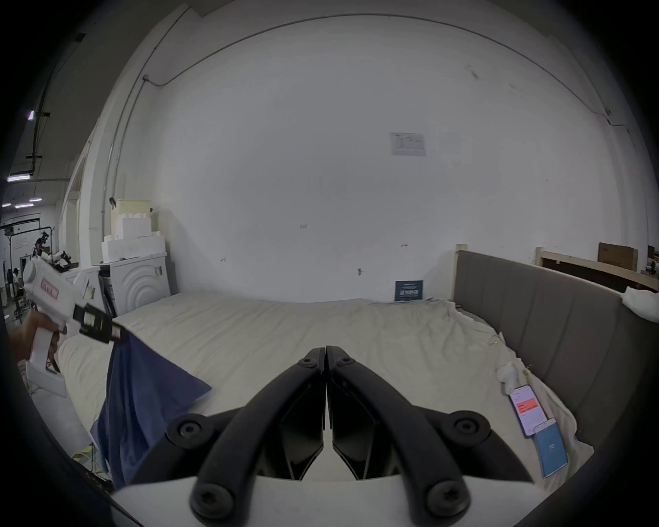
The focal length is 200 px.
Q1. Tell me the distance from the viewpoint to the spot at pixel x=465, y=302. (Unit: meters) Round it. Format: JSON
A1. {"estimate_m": 0.81}

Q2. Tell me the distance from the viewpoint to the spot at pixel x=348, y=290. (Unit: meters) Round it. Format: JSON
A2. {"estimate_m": 1.18}

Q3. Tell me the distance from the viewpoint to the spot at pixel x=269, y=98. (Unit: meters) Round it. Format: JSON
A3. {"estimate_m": 1.06}

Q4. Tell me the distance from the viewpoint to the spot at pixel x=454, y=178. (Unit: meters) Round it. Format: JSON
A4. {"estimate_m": 0.97}

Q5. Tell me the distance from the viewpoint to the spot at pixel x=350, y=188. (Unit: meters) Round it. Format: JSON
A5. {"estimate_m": 1.09}

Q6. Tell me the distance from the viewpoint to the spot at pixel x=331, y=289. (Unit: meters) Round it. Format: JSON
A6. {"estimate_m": 1.20}

